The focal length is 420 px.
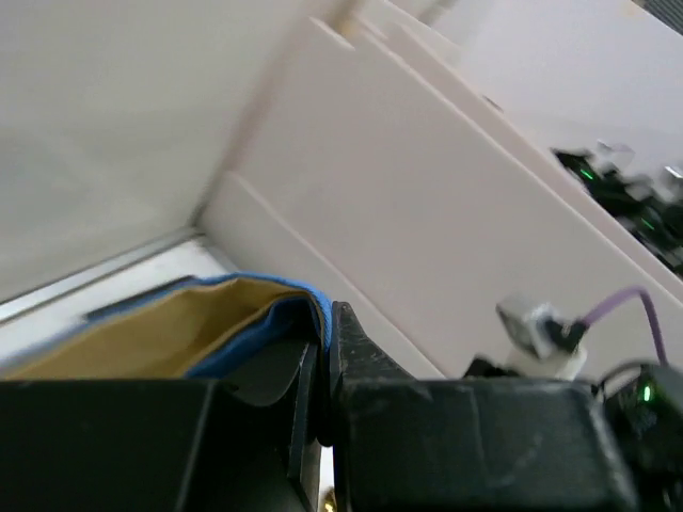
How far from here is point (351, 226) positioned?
789mm

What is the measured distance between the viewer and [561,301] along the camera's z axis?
69.7cm

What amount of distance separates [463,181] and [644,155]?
1.719 metres

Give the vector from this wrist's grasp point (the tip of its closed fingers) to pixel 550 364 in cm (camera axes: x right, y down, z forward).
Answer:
(16.1, 6.1, 16.4)

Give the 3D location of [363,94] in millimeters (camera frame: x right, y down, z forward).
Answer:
(32, -280, 696)

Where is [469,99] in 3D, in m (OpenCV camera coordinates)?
(0.207, -0.270, 0.691)

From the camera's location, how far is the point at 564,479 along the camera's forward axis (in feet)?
0.096

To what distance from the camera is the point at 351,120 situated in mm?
719

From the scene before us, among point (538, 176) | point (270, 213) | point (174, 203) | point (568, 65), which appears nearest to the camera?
point (538, 176)

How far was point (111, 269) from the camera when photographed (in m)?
0.706

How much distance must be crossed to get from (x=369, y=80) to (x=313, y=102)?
0.109m

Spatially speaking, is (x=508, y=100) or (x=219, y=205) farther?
(x=508, y=100)

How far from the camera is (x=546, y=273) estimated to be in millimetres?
691

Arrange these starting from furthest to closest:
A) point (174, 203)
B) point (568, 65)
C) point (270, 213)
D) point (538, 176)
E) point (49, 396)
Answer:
point (568, 65) → point (270, 213) → point (174, 203) → point (538, 176) → point (49, 396)

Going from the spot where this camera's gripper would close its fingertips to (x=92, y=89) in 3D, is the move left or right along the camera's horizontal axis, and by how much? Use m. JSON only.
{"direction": "left", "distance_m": 0.264}

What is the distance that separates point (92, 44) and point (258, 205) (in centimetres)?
46.0

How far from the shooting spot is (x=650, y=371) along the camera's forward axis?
29.3 centimetres

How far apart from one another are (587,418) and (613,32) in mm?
2293

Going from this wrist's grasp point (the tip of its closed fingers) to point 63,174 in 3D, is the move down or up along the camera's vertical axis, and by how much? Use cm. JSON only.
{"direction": "up", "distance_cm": 12.2}

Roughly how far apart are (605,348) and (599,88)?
1633 mm

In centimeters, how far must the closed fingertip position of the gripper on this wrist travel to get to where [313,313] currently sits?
2.6

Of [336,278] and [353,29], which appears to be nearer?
[353,29]

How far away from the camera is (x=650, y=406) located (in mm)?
282

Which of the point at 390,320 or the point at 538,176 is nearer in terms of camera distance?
the point at 538,176

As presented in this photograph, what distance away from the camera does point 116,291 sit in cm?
67.9

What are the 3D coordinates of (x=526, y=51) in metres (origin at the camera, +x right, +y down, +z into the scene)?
(0.834, -0.963, 1.893)

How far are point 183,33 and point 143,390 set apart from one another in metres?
0.565
